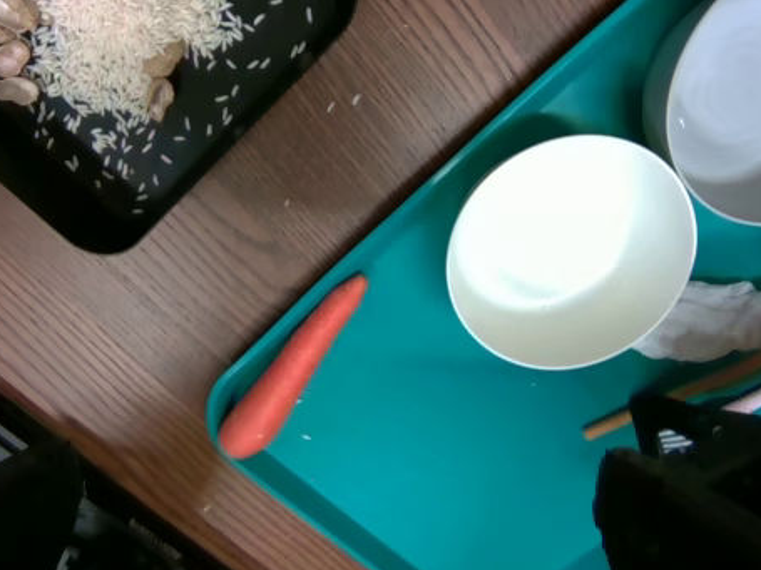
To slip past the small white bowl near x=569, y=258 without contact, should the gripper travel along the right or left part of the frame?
Left

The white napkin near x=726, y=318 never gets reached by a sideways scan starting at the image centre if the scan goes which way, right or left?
Left

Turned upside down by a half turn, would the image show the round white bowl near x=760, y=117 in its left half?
Yes

